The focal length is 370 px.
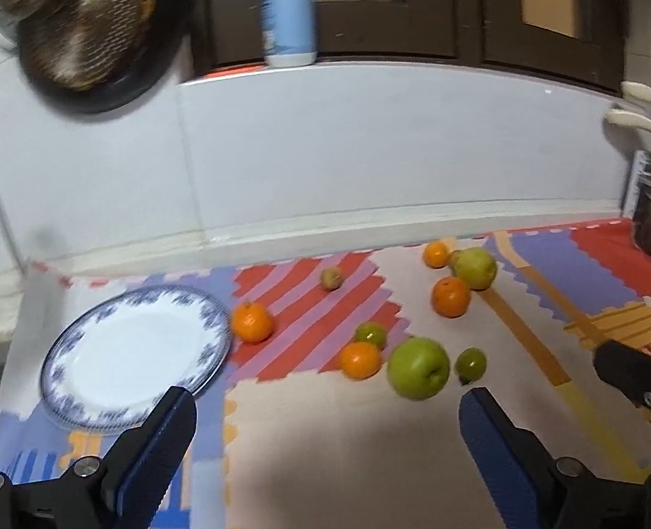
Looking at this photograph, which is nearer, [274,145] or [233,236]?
[274,145]

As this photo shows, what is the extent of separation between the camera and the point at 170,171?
0.412 meters

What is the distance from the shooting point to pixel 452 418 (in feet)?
0.855

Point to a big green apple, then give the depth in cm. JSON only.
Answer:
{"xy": [419, 368], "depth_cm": 26.3}

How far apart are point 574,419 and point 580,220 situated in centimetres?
41.9

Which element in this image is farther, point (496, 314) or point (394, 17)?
point (394, 17)

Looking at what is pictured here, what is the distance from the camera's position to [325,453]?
0.794 feet

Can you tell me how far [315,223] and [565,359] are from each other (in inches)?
13.19

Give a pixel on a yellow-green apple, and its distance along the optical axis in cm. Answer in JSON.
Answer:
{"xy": [474, 269], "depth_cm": 39.2}

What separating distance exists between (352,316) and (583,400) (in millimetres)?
246

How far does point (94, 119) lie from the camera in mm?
359

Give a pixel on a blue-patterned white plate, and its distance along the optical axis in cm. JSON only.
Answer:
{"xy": [138, 358], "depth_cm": 33.5}

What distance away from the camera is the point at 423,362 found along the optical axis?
265 mm

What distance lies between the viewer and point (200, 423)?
268 millimetres

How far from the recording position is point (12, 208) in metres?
0.380

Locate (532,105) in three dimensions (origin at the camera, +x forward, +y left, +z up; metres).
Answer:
(0.435, -0.292, 0.231)

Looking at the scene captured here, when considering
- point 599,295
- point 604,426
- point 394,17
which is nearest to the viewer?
point 604,426

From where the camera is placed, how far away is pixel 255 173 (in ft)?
1.423

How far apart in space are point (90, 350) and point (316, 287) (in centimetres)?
27.4

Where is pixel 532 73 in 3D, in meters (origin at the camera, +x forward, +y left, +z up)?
(0.471, -0.329, 0.313)
